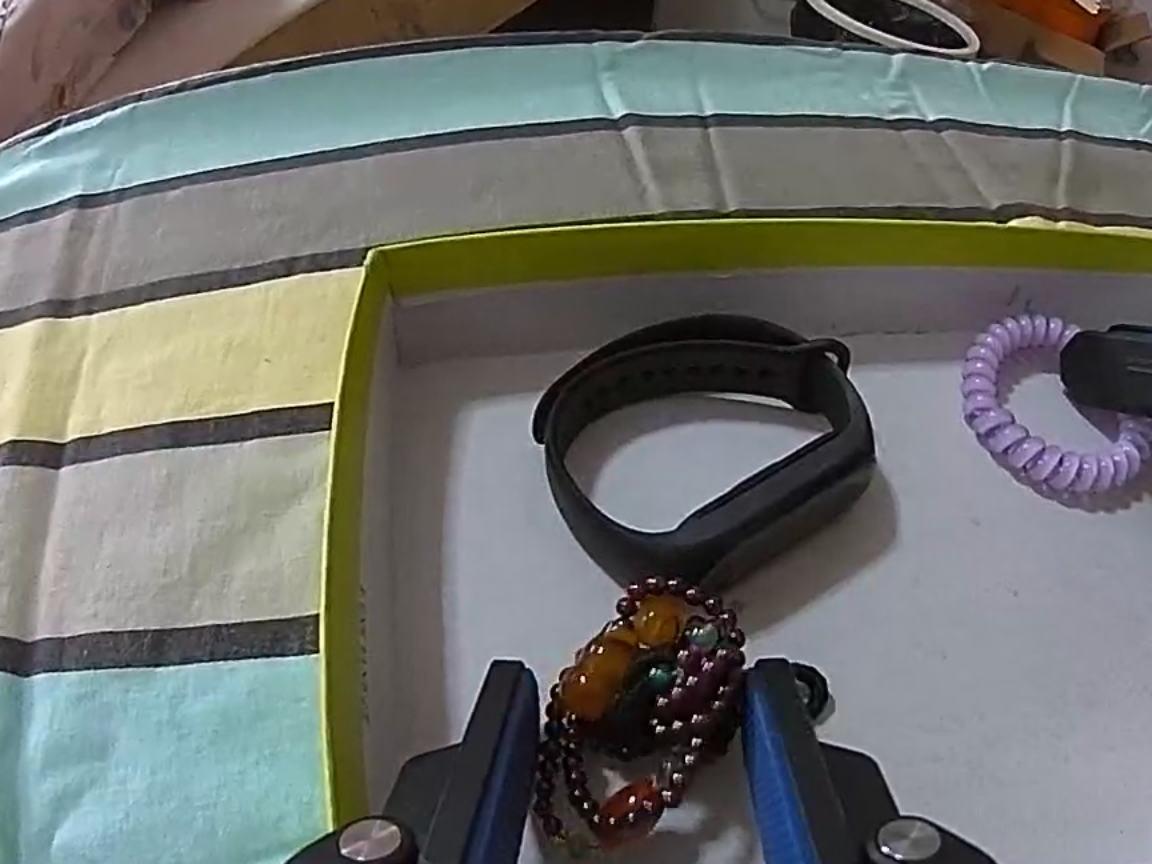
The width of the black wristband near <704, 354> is 2.4 inches.
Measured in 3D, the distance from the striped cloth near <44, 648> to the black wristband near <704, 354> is 5.8 inches.
